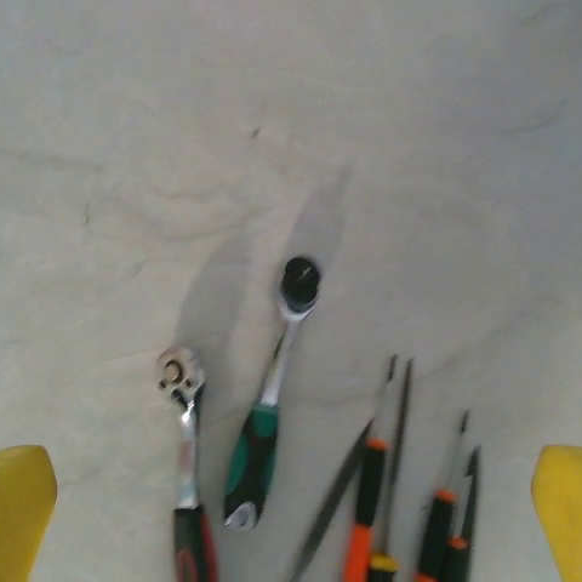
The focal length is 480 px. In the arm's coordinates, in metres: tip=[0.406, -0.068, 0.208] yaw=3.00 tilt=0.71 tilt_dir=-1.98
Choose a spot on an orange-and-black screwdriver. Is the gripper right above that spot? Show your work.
Orange-and-black screwdriver: at (371, 481)
Where the gripper would land: (220, 427)
Offset right in the image ≈ 0.084 m
Offset up in the image ≈ -0.030 m
Image right, in the arm's axes = (cos(yaw), sin(yaw)) = (cos(3.00), sin(3.00)) = (-0.990, 0.141)
Image up, in the arm's axes = (-sin(yaw), cos(yaw)) = (-0.141, -0.990)
Move = offset right × image right + offset up × image up = 0.084 × (-0.990, 0.141) + (-0.030) × (-0.141, -0.990) = (-0.079, 0.042) m
Goal = tip + move = (0.406, -0.068) + (-0.079, 0.042) = (0.327, -0.026) m
Distance to move = √((-0.079)² + 0.042²) = 0.089 m
Lined up (within 0.02 m)? 0.089 ≥ 0.02, so no
